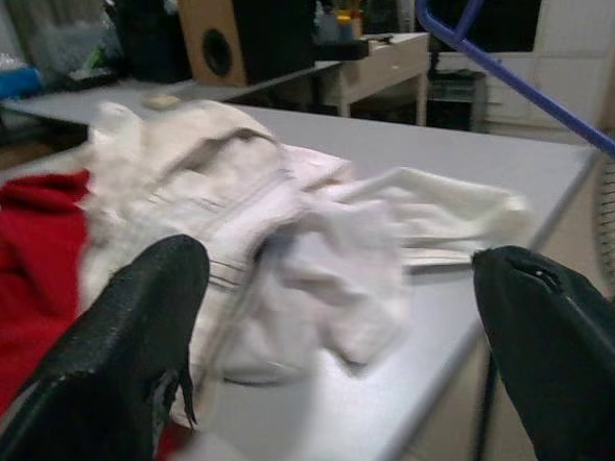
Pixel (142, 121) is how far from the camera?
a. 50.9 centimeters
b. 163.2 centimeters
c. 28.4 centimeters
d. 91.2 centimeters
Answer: a.
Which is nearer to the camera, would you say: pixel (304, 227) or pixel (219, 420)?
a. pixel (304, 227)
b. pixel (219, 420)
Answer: b.
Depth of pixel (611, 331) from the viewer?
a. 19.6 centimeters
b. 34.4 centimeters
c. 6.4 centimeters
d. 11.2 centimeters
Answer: c.
